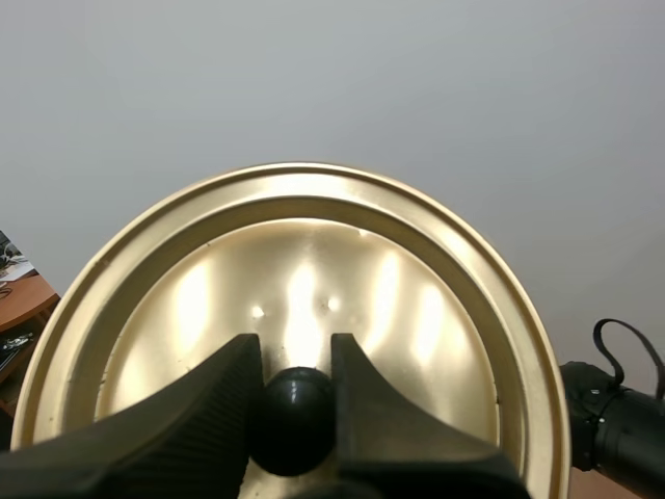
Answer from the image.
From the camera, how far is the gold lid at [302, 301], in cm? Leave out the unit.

14.5

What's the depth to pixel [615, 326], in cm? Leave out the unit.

53.4

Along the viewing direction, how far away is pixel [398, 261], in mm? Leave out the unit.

150

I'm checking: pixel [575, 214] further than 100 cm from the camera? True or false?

false

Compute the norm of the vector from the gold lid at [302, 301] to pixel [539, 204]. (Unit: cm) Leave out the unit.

39.1

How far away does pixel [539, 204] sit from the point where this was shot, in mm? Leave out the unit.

449

